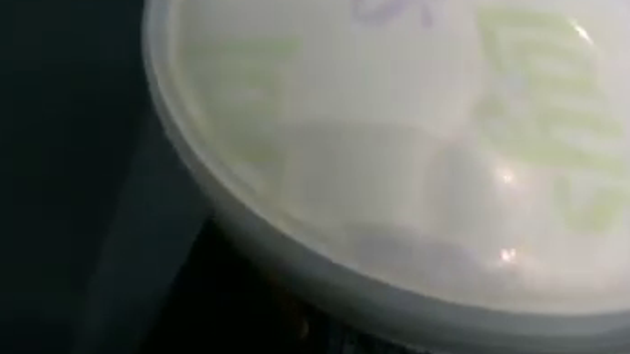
Input: Which one is less deep in the scene, the spot at pixel <173, 236> or the spot at pixel <33, 77>? Use a full sentence.
Output: Out of the spot at pixel <173, 236> and the spot at pixel <33, 77>, closest to the camera is the spot at pixel <173, 236>.
Input: Give me the range from the camera to the spot at pixel <66, 24>. A rough figure will do. Use a full sentence.
Output: Seen from the camera, the spot at pixel <66, 24> lies at a depth of 348mm.
Input: Distance from camera to the spot at pixel <115, 126> minus distance to the spot at pixel <78, 342>: what is it? A rough figure will do. Use a full sentence.
Output: Behind the spot at pixel <78, 342>, at a greater camera distance, sits the spot at pixel <115, 126>, by 55mm.
Input: how far is the spot at pixel <173, 236> from the spot at pixel <115, 126> in real life
A rough figure will do. Use a full sentence.
Output: The distance from the spot at pixel <115, 126> to the spot at pixel <173, 236> is 73mm.
Input: From where this photo was taken, how far away is the spot at pixel <33, 13>? A rough figure will do. Use a full sentence.
Output: Seen from the camera, the spot at pixel <33, 13> lies at a depth of 354mm.
Input: Give the depth of the spot at pixel <184, 229> relative to the camera. A rough figure will do. Use a full sentence.
Output: By my estimate, the spot at pixel <184, 229> is 275mm from the camera.
Input: Calculate the distance from the spot at pixel <184, 229> to the spot at pixel <33, 13>. A rough figure will do. Use a full sentence.
Output: The spot at pixel <184, 229> and the spot at pixel <33, 13> are 177mm apart.
